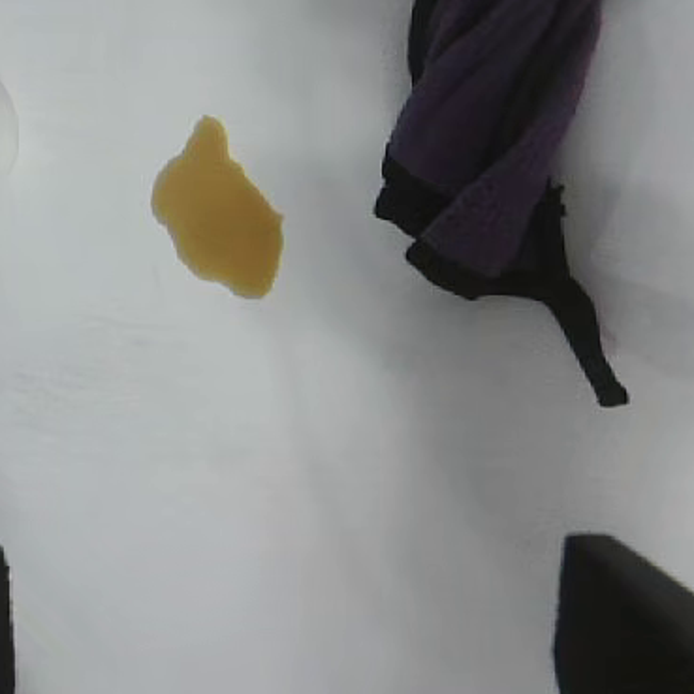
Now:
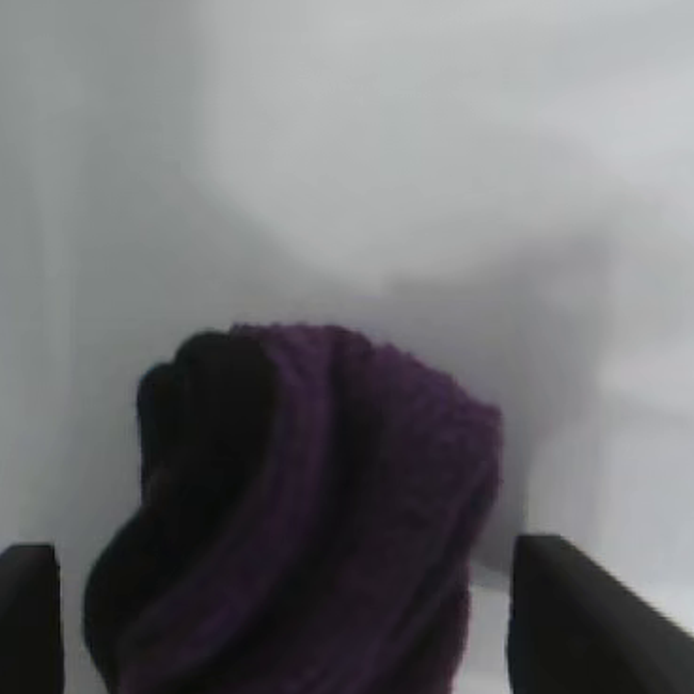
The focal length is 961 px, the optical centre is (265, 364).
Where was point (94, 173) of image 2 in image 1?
out of view
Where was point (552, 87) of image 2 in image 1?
out of view
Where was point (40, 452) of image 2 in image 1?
[398, 20]
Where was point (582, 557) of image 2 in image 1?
on the gripper
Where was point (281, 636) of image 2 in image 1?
[492, 1]
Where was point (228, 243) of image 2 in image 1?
out of view
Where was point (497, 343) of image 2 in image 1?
out of view
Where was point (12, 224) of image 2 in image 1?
out of view
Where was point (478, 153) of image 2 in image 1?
out of view
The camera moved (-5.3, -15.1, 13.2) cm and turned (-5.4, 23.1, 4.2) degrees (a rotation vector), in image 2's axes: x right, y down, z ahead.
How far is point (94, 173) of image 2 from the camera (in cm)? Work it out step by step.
Same point in image 1: out of view, so can't triangulate
Depth: about 14.4 cm
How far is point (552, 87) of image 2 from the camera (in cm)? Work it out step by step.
Same point in image 1: out of view, so can't triangulate
Depth: about 12.5 cm
